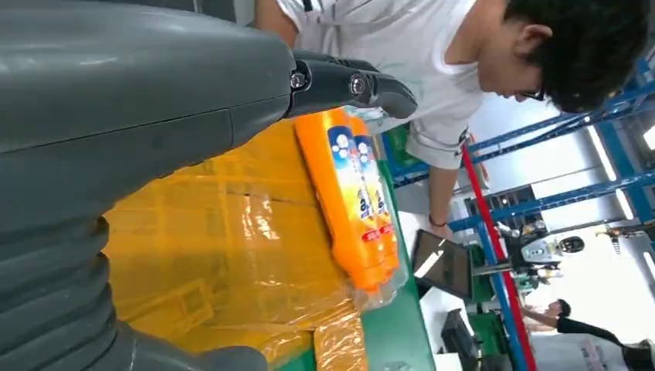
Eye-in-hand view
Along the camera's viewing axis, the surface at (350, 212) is 46 cm out.
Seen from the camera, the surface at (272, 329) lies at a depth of 36 cm.
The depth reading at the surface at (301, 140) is 48 cm.
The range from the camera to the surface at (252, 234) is 37 cm.
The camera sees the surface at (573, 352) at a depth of 203 cm.
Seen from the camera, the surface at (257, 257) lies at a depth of 36 cm.
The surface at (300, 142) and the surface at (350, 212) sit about 13 cm from each other.
